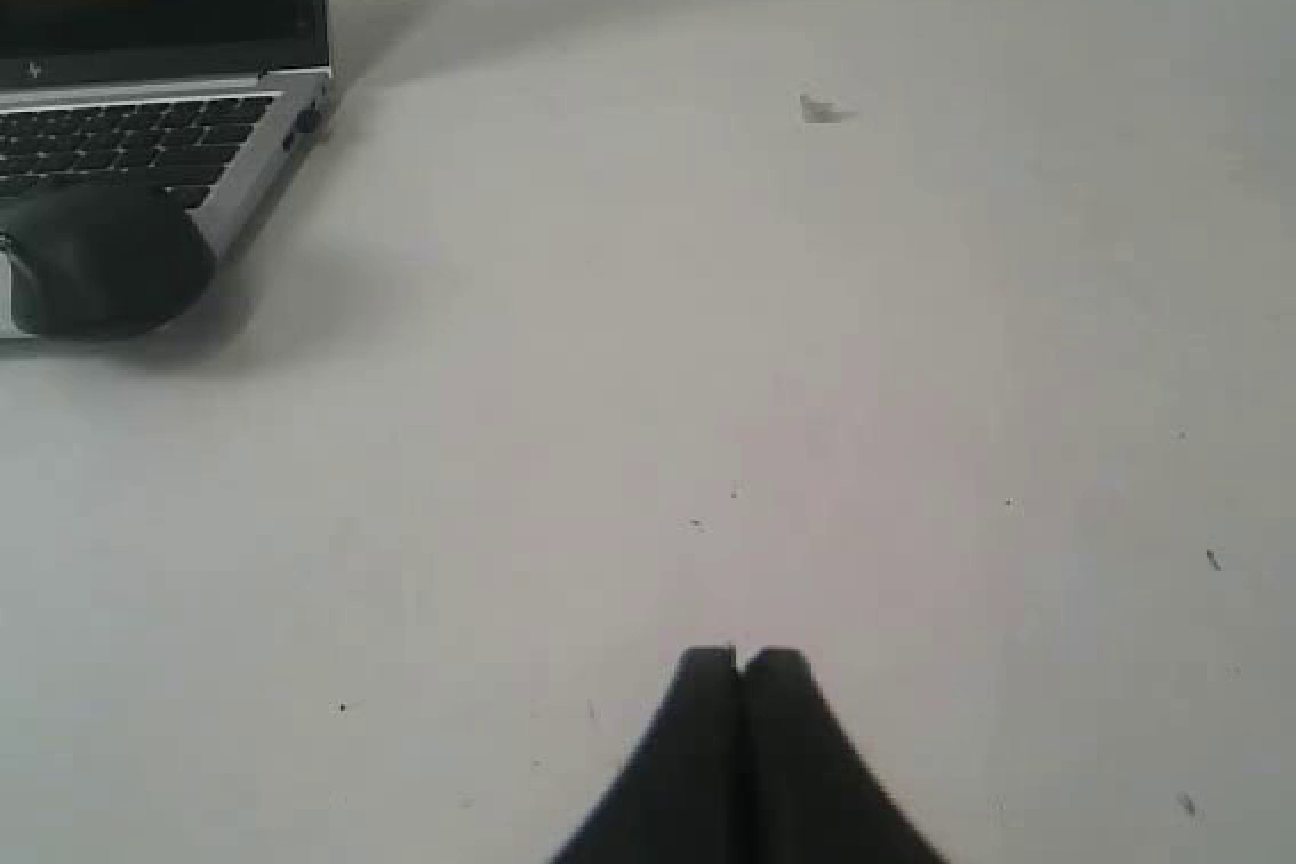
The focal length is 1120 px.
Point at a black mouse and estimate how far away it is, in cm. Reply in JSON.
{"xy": [108, 261], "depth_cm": 36.2}
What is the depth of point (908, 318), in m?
0.39
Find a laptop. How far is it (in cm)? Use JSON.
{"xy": [165, 56], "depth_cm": 53.3}
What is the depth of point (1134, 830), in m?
0.24
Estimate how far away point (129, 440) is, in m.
0.36
